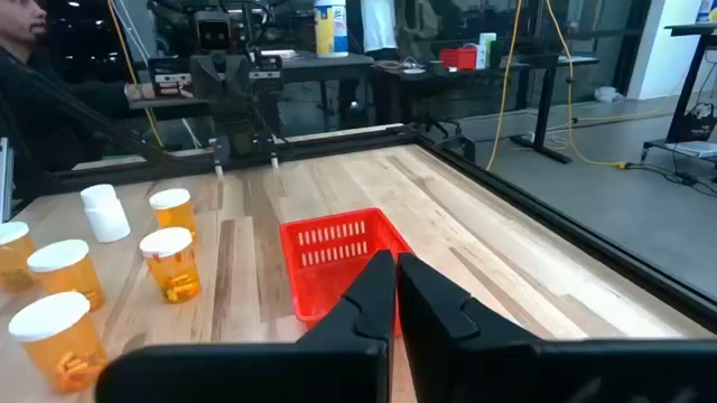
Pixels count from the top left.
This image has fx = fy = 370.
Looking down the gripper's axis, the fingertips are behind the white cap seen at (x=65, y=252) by 20.8 centimeters.
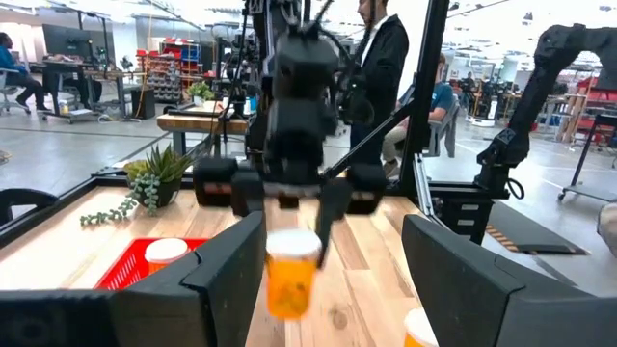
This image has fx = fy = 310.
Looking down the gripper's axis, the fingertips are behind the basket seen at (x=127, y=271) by 20.1 centimeters.
